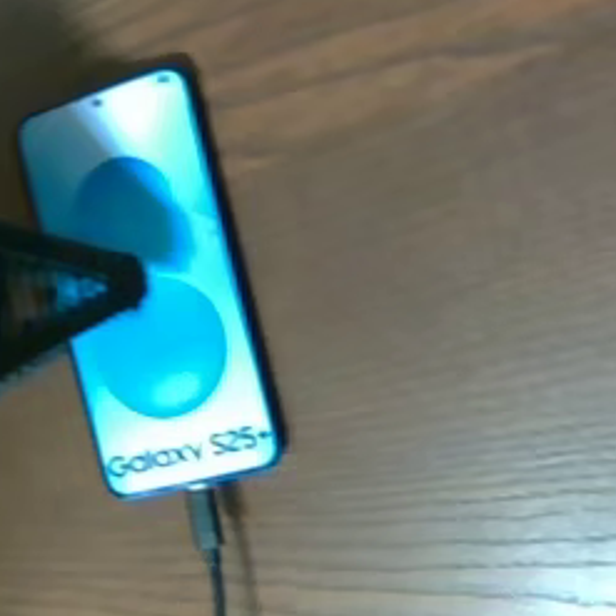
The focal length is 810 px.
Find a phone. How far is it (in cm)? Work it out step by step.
Pixel: (115, 148)
Edge pixels: (101, 88), (200, 484)
Apparent span = sqrt((200 - 101)^2 + (484 - 88)^2) = 408 px
Actual span: about 16.2 cm
Distance from the camera = focal length * actual span / apparent span = 810 * 16.2 / 408 = 32.2 cm
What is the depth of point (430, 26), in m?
0.258
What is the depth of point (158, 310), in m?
0.320
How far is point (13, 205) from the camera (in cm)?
37.1
